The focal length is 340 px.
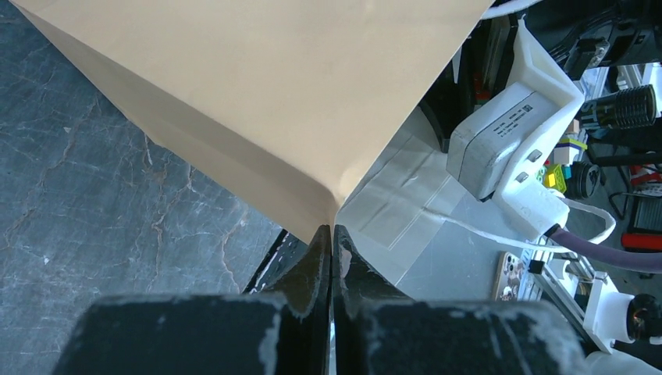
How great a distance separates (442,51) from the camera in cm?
14.6

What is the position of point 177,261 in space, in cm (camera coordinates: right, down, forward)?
(-15.2, 7.0, 32.1)

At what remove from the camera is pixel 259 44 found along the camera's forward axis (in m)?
0.159

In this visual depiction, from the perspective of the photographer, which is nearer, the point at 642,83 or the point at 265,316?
the point at 265,316

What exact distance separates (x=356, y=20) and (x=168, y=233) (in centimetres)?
26.2

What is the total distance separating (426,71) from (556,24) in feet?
0.276

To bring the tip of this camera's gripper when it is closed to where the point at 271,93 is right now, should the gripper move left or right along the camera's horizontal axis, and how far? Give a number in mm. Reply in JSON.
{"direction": "left", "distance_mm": 27}

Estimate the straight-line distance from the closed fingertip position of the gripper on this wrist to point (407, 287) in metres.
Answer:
0.381

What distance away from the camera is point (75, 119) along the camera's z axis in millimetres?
278

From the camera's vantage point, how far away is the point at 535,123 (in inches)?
5.42

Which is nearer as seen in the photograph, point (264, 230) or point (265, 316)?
point (265, 316)

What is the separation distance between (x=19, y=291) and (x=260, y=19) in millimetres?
278

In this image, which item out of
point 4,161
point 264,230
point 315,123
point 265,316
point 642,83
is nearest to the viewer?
point 265,316

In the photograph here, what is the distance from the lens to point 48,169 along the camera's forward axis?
0.880 feet

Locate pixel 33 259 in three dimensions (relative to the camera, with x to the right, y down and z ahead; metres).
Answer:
(-0.238, 0.056, 0.262)

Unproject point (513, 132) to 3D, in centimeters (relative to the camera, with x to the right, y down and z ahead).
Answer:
(7.3, -2.3, 13.9)

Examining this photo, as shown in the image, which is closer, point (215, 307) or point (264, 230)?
point (215, 307)

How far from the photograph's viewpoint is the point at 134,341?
3.1 centimetres

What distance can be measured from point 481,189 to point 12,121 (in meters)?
0.335

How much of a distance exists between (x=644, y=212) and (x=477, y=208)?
4112 millimetres

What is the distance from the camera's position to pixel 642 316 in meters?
0.767

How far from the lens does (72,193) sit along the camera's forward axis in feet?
0.907

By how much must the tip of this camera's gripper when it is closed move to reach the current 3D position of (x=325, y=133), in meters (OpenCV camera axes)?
(-0.002, -0.041, -0.007)

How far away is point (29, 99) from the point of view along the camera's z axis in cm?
26.2

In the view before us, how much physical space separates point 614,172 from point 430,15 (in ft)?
14.224

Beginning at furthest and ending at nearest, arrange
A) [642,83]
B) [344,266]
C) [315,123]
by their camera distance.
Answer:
1. [642,83]
2. [315,123]
3. [344,266]

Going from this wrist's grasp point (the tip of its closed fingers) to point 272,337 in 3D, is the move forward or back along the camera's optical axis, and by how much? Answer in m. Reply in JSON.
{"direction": "back", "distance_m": 0.116}
